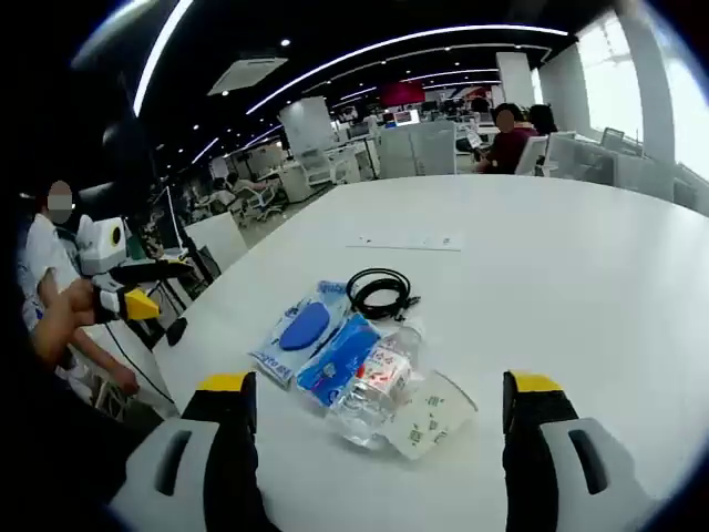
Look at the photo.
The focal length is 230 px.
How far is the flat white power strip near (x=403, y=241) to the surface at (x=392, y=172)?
77.6cm
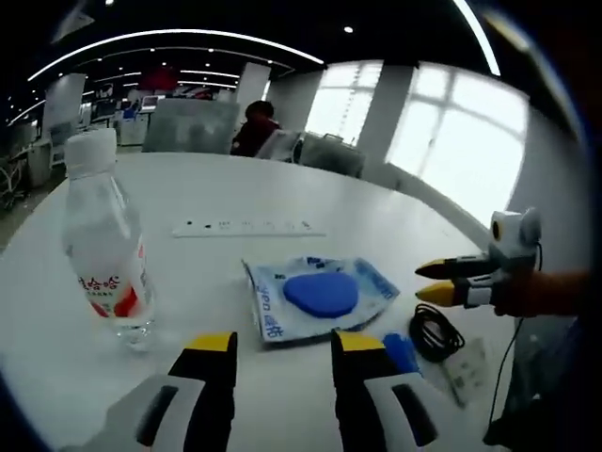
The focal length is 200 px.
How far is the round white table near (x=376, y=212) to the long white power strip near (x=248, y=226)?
46.4cm
